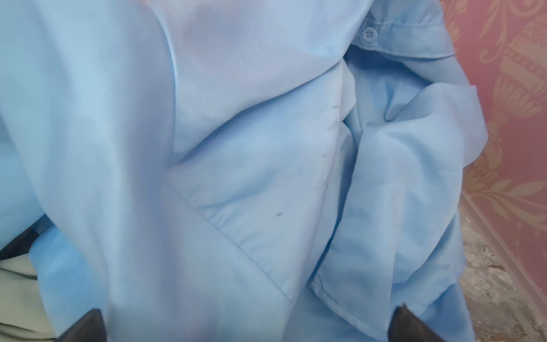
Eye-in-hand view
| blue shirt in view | Yes. |
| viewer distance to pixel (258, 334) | 12.2 cm. |
